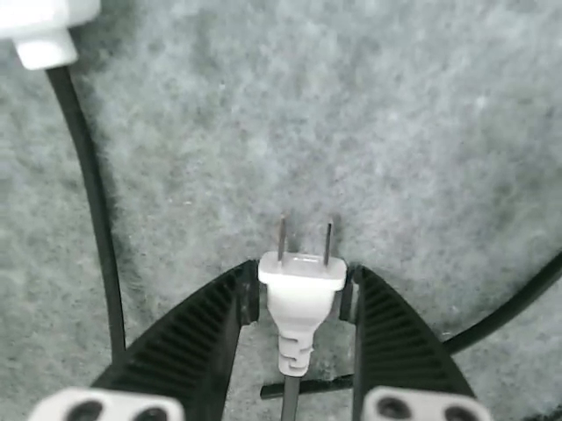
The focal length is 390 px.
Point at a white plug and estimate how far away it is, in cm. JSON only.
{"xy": [303, 282], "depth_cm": 11.3}
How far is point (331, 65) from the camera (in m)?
0.096
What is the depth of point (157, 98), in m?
0.101
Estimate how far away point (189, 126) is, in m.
0.104
